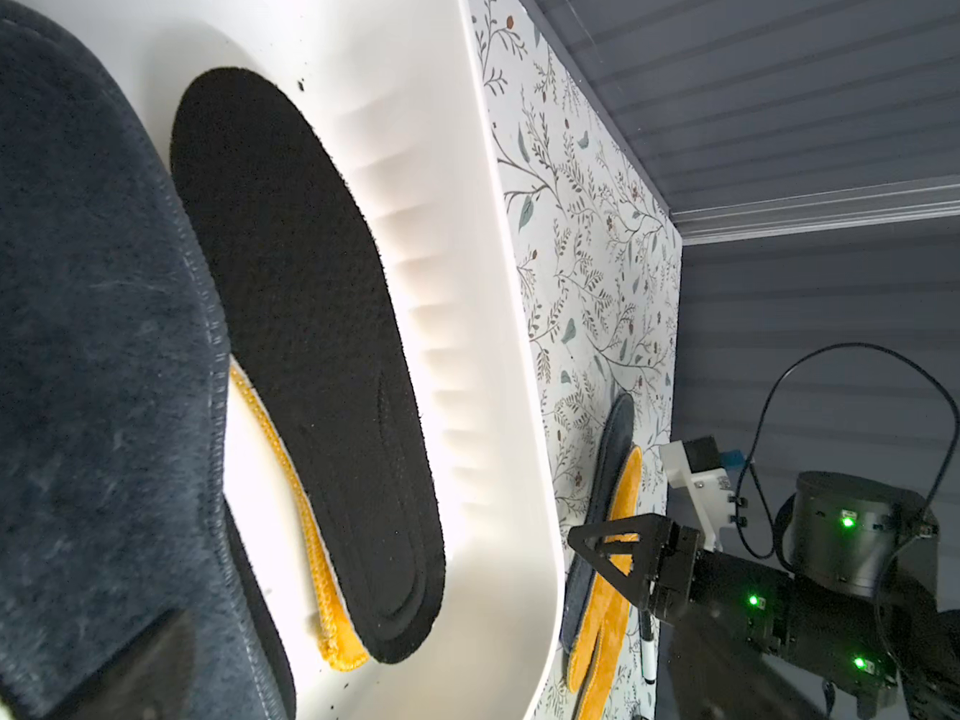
[INFO] the black insole at pixel (284, 237) major axis length (millimeters): 233
